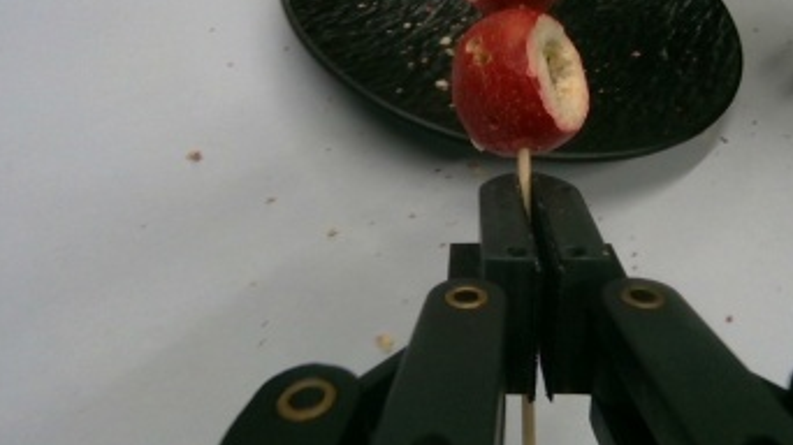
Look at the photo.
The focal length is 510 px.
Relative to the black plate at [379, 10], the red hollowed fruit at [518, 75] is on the right in the image.
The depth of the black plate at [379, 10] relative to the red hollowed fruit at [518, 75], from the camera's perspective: farther.
